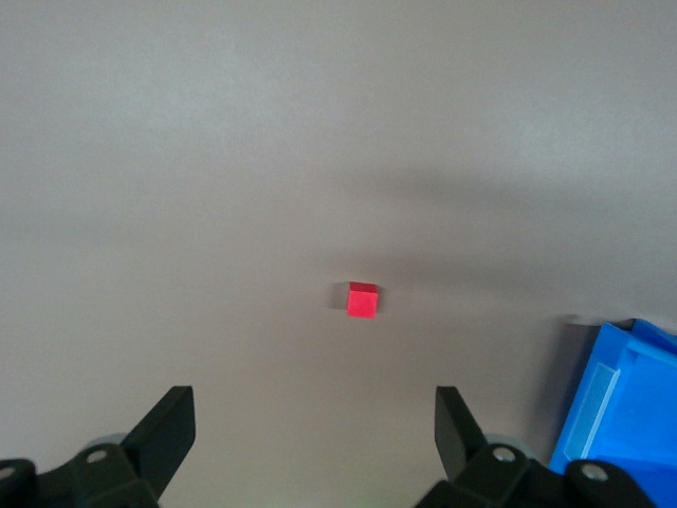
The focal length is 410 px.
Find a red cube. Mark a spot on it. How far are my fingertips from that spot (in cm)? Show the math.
Where the fingertips would meet: at (316, 413), depth ≈ 16.4 cm
Red cube: at (363, 295), depth ≈ 51.5 cm
Ahead = object depth − fingertip depth = 51.5 − 16.4 = 35.1 cm
Right of the fingertips ≈ 3.7 cm
Down from the fingertips ≈ -1.6 cm
Total distance = √(ahead² + right² + down²) = √(35.1² + 3.7² + (-1.6)²) = 35.3 cm
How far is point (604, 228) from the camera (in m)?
0.52
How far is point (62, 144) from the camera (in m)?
0.49
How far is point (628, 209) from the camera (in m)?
0.51
